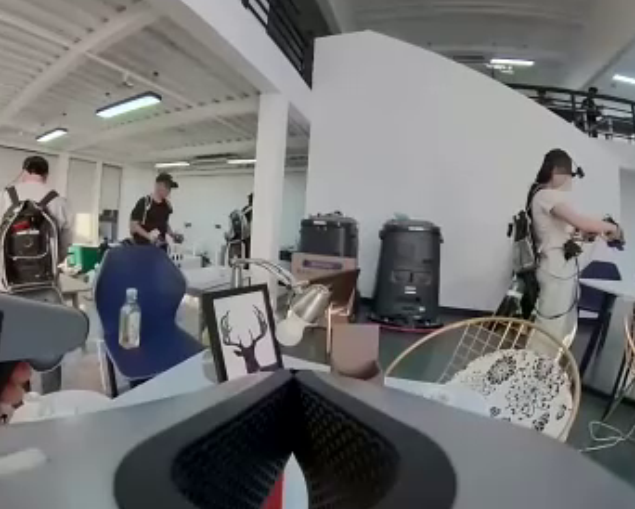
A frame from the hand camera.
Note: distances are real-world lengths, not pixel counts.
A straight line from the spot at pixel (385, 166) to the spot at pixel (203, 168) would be 3.81 meters long.
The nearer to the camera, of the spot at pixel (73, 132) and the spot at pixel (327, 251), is the spot at pixel (327, 251).
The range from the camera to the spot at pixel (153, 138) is 4.38 meters.
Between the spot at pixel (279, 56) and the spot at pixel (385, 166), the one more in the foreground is the spot at pixel (279, 56).
